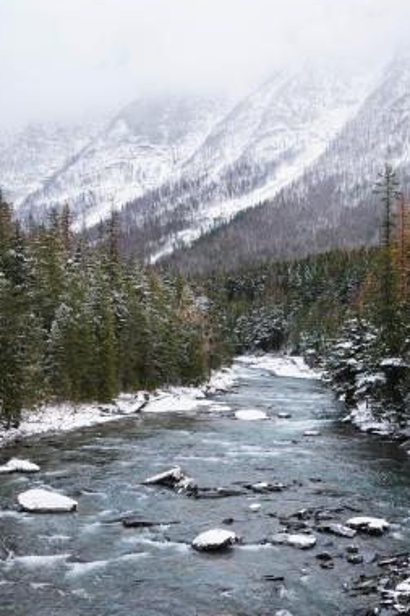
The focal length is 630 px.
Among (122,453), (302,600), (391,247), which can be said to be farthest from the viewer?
(391,247)

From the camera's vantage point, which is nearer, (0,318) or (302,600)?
(302,600)

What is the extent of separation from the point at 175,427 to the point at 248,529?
2811 centimetres

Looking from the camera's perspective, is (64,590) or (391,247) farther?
(391,247)

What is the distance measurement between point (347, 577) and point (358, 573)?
1.89 feet

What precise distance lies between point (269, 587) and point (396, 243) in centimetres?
5817

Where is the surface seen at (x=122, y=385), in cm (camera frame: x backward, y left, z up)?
(-7174, 921, -884)

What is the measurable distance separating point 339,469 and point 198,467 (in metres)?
8.11

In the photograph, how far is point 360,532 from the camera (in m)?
23.6

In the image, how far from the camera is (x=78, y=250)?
258 ft

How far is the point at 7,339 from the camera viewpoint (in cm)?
4586

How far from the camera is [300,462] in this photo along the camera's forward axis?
37.2 meters

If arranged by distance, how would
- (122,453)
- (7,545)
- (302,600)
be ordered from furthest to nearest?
(122,453)
(7,545)
(302,600)

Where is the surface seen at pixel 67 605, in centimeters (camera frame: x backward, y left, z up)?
(-1750, 385, -836)

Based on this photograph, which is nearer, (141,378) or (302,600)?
(302,600)

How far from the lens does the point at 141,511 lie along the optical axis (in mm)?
26919

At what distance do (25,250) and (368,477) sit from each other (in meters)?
43.4

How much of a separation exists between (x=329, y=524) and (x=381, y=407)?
31128 millimetres

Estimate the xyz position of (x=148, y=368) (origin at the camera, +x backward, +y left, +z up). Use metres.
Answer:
(-75.30, 6.61, -7.36)

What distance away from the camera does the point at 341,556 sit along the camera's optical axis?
2099 cm

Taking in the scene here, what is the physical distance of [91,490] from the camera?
100 ft

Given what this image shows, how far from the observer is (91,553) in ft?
71.5

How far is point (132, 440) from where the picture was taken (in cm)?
4586
